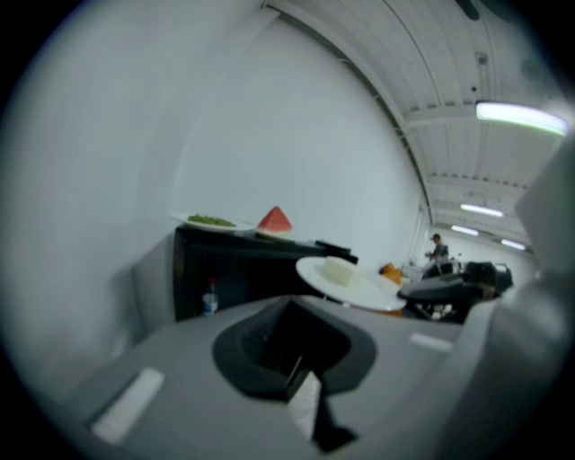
How far is pixel 281,205 located from pixel 234,149? In cm, please. Digits only.
35.3
How far is pixel 252,149 located from pixel 175,260? In cm, please. Digits only.
58.1
How far is pixel 362,142 located from pixel 340,114? In cm, please. Digits only.
31.7
